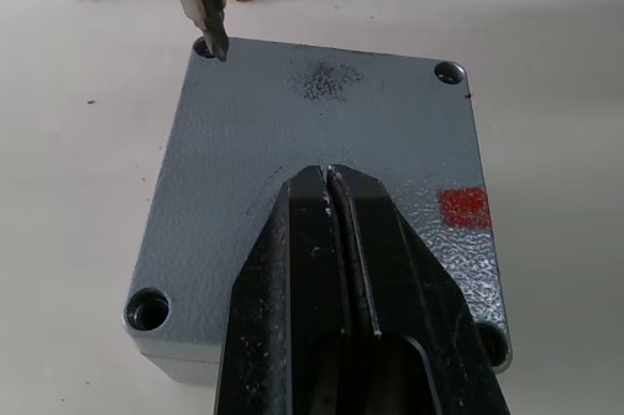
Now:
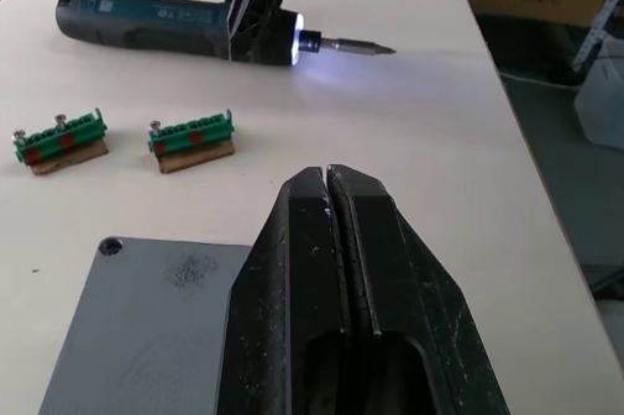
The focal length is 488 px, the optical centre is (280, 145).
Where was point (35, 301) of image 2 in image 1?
[94, 137]
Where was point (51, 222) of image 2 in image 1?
[105, 50]
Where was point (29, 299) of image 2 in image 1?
[86, 133]
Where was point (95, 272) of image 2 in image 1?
[196, 75]
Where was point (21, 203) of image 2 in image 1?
[67, 26]
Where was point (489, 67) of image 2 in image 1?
out of view
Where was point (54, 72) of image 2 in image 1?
out of view
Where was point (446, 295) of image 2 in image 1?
on the gripper
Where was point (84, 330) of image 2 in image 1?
[190, 145]
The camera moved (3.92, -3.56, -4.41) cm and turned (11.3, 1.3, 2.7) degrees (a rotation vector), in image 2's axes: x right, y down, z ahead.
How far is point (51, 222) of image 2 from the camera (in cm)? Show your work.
In image 1: (105, 50)
Lens distortion: small
Corrected for the turn = (105, 50) rotated by (-11.3, -1.3, -2.7) degrees = (93, 155)
Parallax in y = 155 - 222 = -67 px
Pixels from centre = 155 - 145 = 10 px
Depth = (focal length * move down - pixels from centre * move ahead) / parallax = (488 * (-3.56) - 10 * (-4.41)) / (-67) = (-1737.28 - (-44.1)) / (-67) = -1693.18 / (-67) = 25.3 cm
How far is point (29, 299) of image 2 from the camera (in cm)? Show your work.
In image 1: (86, 133)
Lens distortion: small
Corrected for the turn = (86, 133) rotated by (-11.3, -1.3, -2.7) degrees = (72, 240)
Parallax in y = 240 - 299 = -59 px
Pixels from centre = 240 - 145 = 95 px
Depth = (focal length * move down - pixels from centre * move ahead) / parallax = (488 * (-3.56) - 95 * (-4.41)) / (-59) = (-1737.28 - (-418.95)) / (-59) = -1318.33 / (-59) = 22.3 cm
